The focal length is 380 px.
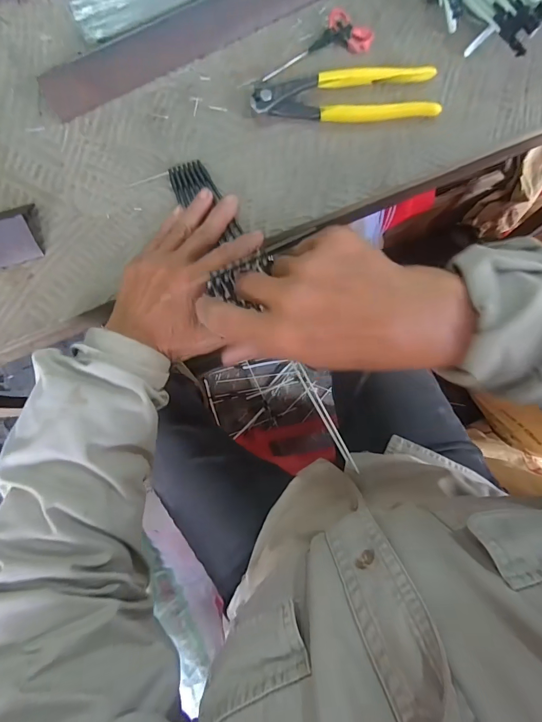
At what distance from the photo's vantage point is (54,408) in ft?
0.802

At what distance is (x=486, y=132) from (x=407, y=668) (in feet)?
1.336

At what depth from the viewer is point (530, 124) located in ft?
1.138

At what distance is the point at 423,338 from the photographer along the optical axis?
0.195m

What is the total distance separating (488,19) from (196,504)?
1.916 feet

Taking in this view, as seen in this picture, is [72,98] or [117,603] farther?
[72,98]

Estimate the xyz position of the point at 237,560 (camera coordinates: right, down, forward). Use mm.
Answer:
(-39, 238, 457)

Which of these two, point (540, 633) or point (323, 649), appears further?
point (323, 649)

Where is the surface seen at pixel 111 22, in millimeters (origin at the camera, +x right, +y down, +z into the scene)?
(-147, -313, 354)

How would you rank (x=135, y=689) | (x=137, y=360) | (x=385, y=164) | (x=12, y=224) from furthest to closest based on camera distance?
(x=385, y=164) > (x=12, y=224) > (x=137, y=360) > (x=135, y=689)

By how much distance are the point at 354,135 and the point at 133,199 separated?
0.675ft

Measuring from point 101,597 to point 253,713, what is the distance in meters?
0.112

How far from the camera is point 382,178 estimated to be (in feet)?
1.110

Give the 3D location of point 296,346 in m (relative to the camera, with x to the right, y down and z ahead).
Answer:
(0.013, -0.007, 0.196)

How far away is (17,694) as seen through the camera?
18.6cm

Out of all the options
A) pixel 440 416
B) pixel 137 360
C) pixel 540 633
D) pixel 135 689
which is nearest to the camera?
pixel 540 633

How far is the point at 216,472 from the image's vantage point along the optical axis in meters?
0.481

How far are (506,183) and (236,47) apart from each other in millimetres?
949

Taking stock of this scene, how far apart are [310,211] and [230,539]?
0.379 m

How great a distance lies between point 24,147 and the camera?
0.348 m

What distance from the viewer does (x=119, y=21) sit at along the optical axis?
353mm

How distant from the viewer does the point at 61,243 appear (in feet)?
1.089

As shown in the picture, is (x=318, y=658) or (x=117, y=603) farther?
(x=117, y=603)
